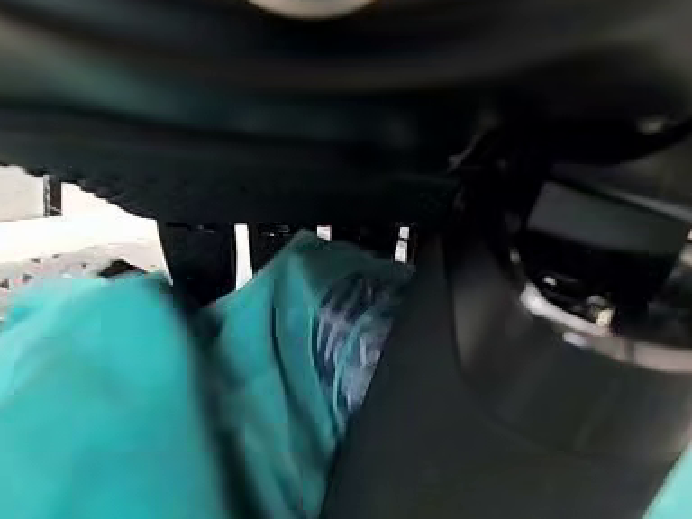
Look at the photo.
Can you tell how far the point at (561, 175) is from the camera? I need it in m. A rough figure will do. 0.06 meters
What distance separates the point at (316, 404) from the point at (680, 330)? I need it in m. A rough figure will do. 0.05 meters
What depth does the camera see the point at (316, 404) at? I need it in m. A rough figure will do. 0.08 meters
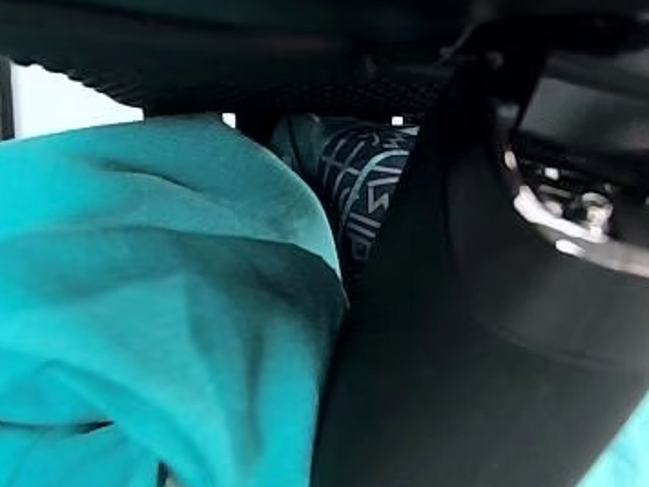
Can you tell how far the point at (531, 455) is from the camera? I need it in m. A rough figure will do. 0.07 meters
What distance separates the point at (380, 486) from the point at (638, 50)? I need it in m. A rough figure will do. 0.06 meters
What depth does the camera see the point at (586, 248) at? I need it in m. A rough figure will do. 0.05 meters
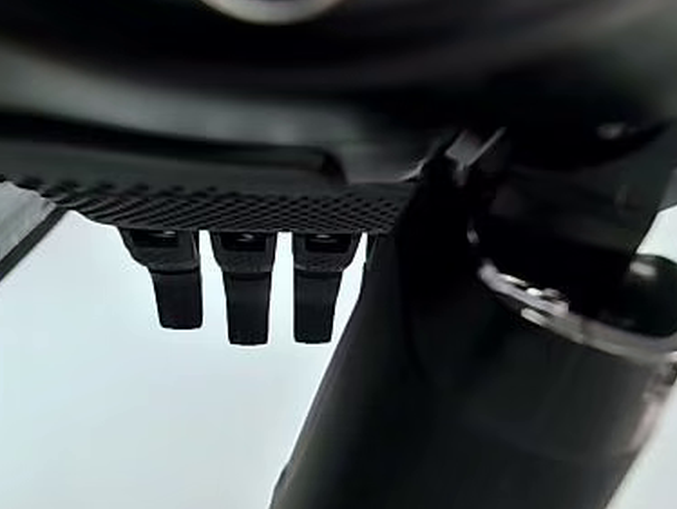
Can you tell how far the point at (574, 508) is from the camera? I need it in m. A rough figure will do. 0.06 meters
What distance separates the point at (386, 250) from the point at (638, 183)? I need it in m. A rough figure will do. 0.03 meters
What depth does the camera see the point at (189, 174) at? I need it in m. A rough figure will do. 0.07 meters
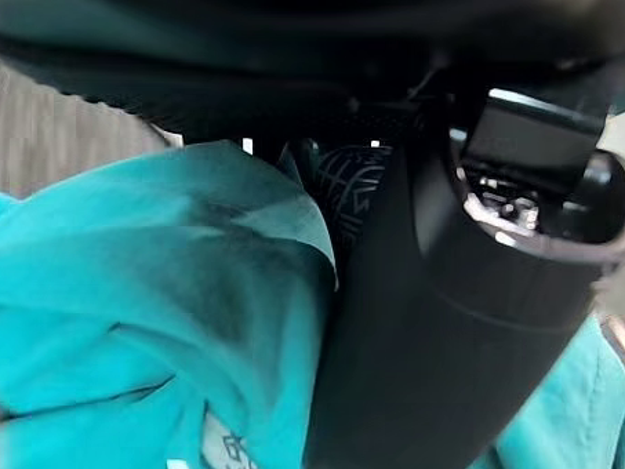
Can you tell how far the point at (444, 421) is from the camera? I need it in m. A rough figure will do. 0.07 meters
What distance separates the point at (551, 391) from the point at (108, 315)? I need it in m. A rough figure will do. 0.10 meters
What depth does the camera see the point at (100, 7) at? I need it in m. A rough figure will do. 0.05 meters
